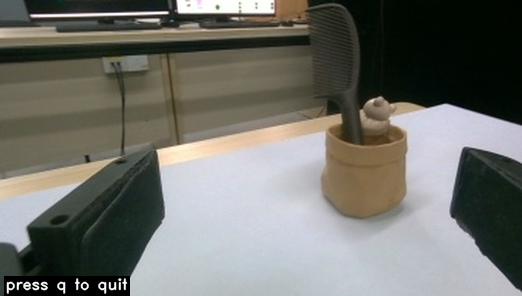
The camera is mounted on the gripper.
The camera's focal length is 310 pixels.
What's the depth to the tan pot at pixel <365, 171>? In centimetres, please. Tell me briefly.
Roughly 27.1 centimeters from the viewpoint.
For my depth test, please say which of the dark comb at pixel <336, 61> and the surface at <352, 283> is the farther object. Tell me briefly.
The more distant is the dark comb at pixel <336, 61>.
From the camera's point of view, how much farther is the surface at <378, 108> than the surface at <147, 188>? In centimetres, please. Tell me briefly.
The surface at <378, 108> sits 21.2 centimeters further back.
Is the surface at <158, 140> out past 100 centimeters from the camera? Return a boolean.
True
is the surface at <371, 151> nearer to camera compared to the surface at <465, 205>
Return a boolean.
False
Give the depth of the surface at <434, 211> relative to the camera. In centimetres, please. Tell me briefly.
Estimated at 30.4 centimeters.
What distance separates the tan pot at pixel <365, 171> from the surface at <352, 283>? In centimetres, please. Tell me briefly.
approx 9.4 centimeters
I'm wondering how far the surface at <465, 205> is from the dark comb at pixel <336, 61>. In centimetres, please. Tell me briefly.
25.4 centimeters or so.
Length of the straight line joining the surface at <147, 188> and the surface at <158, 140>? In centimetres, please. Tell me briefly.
149.3 centimeters
